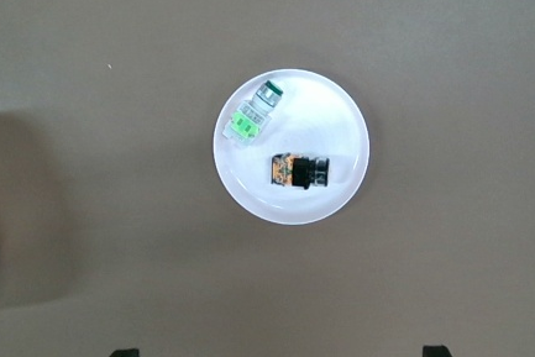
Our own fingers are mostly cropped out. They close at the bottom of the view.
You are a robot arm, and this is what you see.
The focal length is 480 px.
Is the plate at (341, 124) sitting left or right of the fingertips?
Right!
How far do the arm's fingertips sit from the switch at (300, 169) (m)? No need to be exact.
Distance is 0.40 m.
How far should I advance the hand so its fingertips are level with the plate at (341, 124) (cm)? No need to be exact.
I'd say 41 cm.
